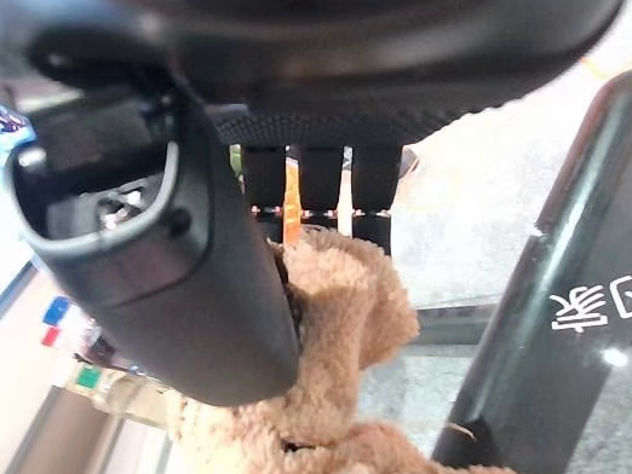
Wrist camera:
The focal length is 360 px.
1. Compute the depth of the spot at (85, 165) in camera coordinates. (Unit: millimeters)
57mm.
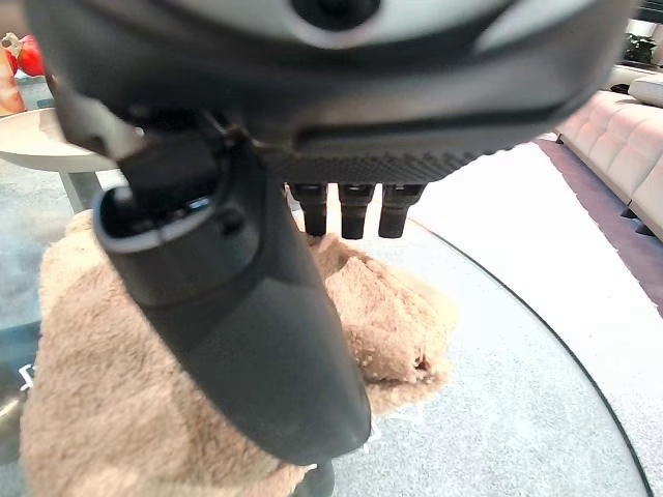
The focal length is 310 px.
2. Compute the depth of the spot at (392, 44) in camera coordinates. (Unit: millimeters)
44mm.
